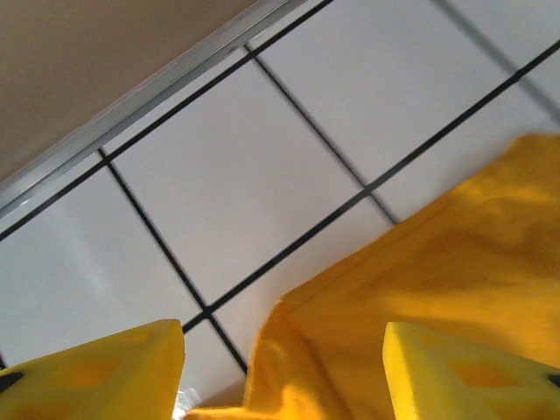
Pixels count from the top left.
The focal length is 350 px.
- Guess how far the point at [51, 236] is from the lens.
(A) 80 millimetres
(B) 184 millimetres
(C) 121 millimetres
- B
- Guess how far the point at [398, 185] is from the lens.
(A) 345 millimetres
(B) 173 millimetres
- B
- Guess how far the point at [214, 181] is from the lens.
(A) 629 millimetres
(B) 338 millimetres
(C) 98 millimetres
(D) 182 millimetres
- D
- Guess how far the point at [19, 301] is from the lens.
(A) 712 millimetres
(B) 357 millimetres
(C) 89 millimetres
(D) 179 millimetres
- D
